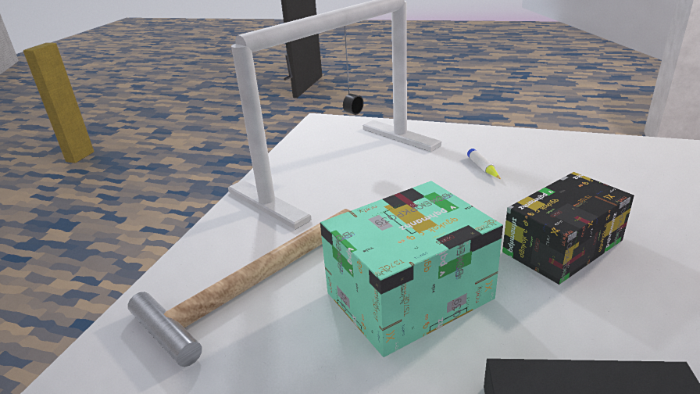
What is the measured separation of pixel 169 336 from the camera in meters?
0.50

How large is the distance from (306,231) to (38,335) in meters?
1.34

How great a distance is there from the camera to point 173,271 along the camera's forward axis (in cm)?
63.4

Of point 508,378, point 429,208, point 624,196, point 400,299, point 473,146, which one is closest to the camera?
point 508,378

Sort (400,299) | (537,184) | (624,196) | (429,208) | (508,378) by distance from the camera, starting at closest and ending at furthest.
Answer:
(508,378)
(400,299)
(429,208)
(624,196)
(537,184)

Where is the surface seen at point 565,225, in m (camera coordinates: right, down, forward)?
(0.233, 0.031, 0.554)

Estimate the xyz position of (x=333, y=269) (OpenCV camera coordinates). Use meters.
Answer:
(-0.017, 0.076, 0.539)

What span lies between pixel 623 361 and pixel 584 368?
0.113ft

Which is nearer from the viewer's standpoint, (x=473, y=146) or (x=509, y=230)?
(x=509, y=230)

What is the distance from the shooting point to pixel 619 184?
74.7 cm

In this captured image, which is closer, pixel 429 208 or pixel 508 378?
pixel 508 378

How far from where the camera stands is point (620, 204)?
1.919 feet

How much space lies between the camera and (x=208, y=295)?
1.819 feet

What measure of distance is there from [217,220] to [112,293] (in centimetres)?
119.4

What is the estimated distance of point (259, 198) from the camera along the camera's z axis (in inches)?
28.98

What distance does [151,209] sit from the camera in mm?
2172

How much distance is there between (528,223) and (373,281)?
0.714 ft

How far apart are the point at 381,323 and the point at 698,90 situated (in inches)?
88.43

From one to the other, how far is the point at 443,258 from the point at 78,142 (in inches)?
103.22

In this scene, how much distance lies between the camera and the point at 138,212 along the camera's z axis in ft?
7.09

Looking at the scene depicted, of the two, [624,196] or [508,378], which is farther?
[624,196]

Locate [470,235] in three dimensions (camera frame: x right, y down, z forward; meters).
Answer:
(0.117, 0.037, 0.494)

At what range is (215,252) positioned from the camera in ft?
2.17
